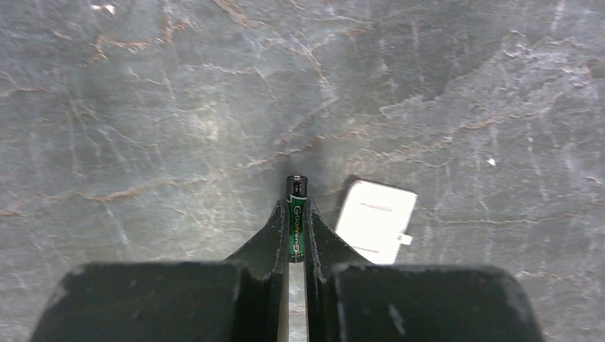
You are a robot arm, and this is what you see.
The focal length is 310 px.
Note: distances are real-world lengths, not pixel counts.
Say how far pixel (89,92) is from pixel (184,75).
4.4 cm
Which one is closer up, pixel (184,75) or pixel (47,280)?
pixel (184,75)
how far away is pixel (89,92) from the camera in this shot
13.9 cm
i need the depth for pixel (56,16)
13.1 cm
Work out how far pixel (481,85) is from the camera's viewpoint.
14.1 cm
